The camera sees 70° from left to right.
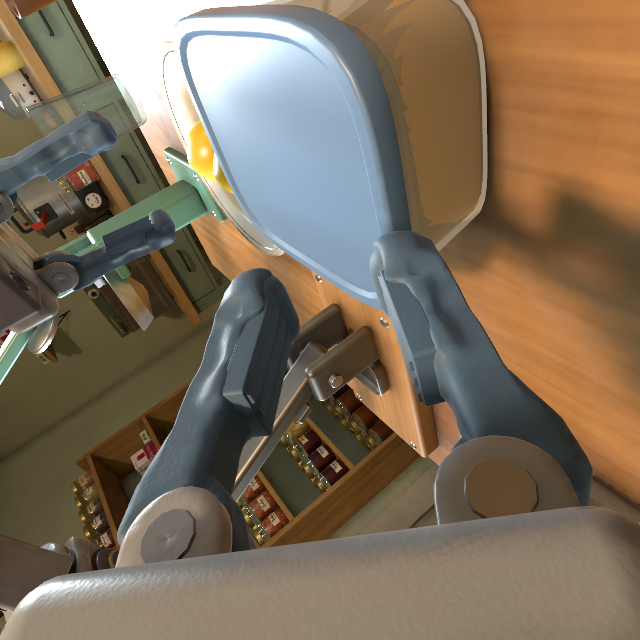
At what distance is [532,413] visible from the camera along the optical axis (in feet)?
0.230

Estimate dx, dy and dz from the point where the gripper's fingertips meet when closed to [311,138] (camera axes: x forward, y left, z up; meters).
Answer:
(0.037, 0.006, 0.055)

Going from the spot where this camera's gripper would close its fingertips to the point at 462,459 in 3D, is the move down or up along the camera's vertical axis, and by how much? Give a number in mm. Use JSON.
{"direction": "down", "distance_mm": 29}

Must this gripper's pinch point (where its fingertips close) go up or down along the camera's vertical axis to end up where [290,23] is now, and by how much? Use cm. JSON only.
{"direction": "up", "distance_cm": 7.5}

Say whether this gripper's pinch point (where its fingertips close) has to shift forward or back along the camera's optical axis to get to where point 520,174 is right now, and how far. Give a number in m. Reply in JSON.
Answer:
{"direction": "forward", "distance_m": 0.048}

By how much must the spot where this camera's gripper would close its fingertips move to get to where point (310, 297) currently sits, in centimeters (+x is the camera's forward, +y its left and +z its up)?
(34.3, 1.3, 1.4)

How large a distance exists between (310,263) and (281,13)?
0.114m

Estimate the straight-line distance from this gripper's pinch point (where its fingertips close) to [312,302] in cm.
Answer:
34.7

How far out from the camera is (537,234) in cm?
18.1

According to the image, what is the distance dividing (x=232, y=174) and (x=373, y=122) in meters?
0.141

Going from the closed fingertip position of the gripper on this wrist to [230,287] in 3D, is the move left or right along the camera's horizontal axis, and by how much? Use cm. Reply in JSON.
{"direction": "left", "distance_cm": 2.6}

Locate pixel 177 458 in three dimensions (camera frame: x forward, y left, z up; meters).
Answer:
(0.085, 0.026, -0.026)

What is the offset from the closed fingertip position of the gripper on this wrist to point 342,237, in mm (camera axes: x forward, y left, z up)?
(63, -6, 25)

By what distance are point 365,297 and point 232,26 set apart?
0.111 meters

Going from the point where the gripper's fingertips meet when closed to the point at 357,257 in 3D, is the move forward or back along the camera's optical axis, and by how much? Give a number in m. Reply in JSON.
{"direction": "forward", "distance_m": 0.062}

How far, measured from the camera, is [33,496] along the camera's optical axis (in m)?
2.320

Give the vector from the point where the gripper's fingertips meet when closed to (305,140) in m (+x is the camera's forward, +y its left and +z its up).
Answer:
(0.041, 0.009, 0.056)

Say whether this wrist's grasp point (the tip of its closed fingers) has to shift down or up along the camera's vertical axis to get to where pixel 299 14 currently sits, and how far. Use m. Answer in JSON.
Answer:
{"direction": "up", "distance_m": 0.077}

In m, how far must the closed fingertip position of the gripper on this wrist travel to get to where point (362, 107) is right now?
0.050

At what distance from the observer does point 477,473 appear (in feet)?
0.208
